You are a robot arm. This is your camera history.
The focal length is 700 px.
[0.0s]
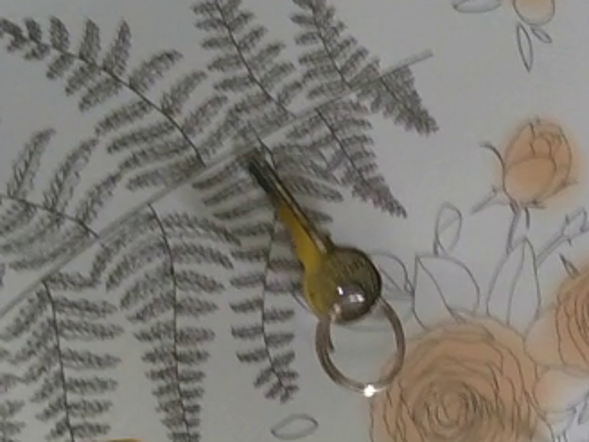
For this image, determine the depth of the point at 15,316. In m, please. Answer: The depth is 0.141 meters.
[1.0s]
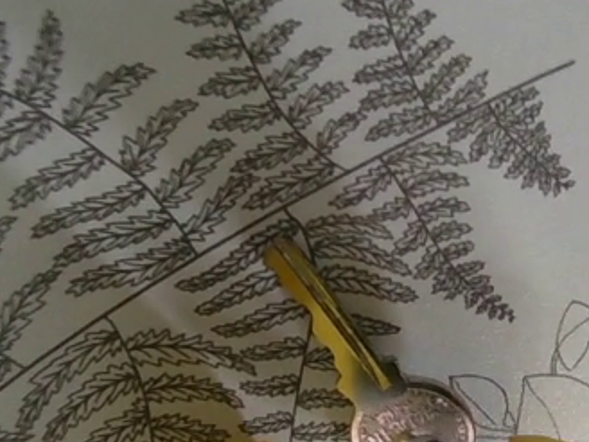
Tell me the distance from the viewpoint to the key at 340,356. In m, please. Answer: Estimated at 0.091 meters.
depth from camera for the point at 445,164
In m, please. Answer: It's roughly 0.088 meters from the lens.
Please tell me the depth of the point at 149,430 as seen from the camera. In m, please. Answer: I'd estimate 0.092 meters.
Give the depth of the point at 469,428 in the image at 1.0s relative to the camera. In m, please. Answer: Estimated at 0.096 meters.
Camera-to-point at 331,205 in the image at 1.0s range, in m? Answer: The depth is 0.088 meters.
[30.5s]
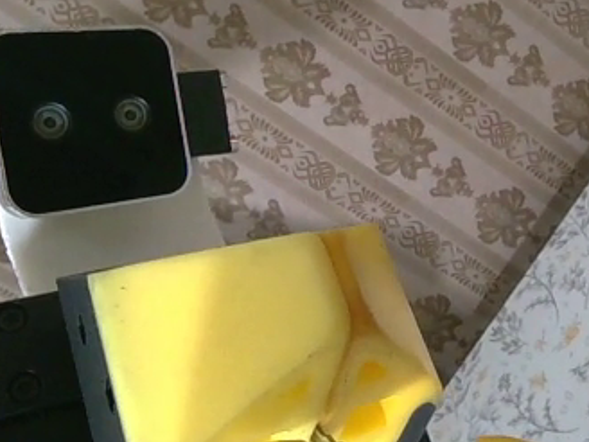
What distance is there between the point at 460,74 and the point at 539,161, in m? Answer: That's roughly 0.128 meters.
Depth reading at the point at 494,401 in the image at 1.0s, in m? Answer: The point at 494,401 in the image at 1.0s sits about 0.096 meters away.
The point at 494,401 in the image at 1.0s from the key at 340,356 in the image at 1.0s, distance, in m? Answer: ~0.024 meters
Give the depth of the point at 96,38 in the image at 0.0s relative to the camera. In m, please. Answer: I'd say 0.140 meters.
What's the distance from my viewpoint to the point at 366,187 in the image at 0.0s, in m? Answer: 0.148 meters from the camera.
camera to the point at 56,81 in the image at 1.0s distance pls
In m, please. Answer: Roughly 0.081 meters.
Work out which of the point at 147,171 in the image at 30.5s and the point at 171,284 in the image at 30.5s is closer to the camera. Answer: That's the point at 171,284 in the image at 30.5s.
